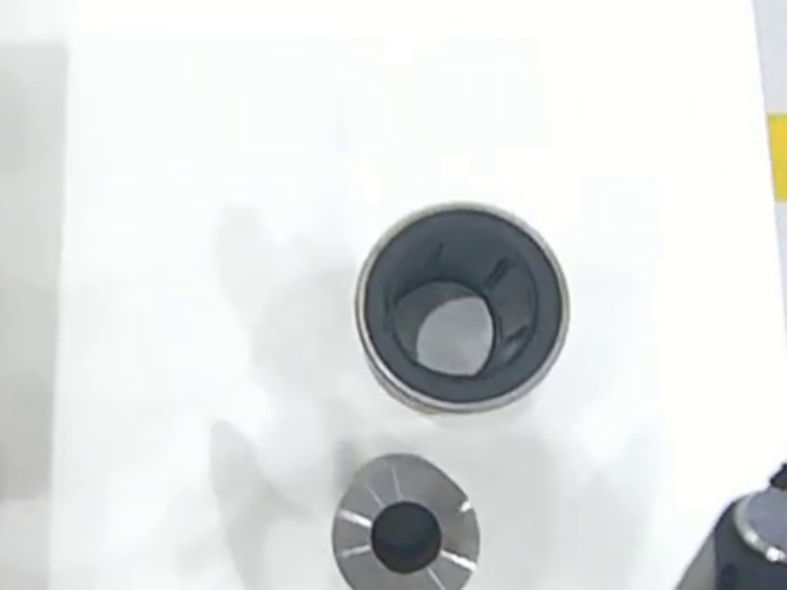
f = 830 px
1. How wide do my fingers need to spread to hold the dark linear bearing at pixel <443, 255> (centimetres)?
5.1 cm.
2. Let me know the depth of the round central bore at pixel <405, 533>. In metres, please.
0.210 m.
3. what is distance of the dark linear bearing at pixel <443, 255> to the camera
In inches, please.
8.9 in.
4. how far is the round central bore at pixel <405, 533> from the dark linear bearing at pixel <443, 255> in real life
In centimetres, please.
7.4 cm.
